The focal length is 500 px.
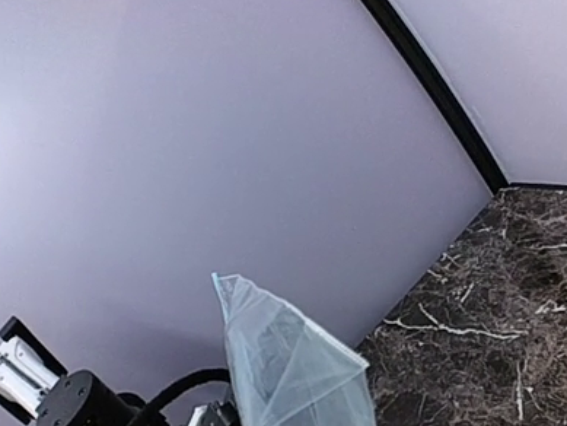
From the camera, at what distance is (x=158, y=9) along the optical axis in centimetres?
73.5

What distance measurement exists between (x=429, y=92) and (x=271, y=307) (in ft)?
2.777

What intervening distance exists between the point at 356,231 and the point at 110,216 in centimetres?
41.1

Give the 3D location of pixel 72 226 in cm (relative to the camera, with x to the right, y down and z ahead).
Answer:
(-31.7, 1.5, 70.6)

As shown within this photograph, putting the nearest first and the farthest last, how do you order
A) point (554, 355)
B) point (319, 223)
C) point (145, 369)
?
point (554, 355), point (145, 369), point (319, 223)

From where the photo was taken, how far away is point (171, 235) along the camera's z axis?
0.756 metres

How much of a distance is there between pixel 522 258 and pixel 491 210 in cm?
18.0

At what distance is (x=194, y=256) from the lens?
2.522ft

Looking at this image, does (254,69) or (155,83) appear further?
(254,69)

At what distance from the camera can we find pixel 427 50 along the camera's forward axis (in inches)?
33.92

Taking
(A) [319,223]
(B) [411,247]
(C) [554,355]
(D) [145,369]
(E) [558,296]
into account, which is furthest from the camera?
(B) [411,247]

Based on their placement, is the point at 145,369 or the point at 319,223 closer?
the point at 145,369

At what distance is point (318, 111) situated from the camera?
2.720ft

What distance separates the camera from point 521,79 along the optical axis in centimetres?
71.0

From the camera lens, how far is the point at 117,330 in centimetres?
73.1

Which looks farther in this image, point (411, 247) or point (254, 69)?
point (411, 247)

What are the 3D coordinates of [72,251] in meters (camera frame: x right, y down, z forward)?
(-0.319, 0.052, 0.708)

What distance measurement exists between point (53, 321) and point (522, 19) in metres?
0.821

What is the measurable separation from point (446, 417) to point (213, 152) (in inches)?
20.17

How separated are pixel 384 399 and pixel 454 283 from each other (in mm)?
225

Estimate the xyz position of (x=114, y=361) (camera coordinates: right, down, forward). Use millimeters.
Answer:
(-269, 224, 730)

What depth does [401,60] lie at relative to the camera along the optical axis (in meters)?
0.880

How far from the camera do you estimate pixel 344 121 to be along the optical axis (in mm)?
846
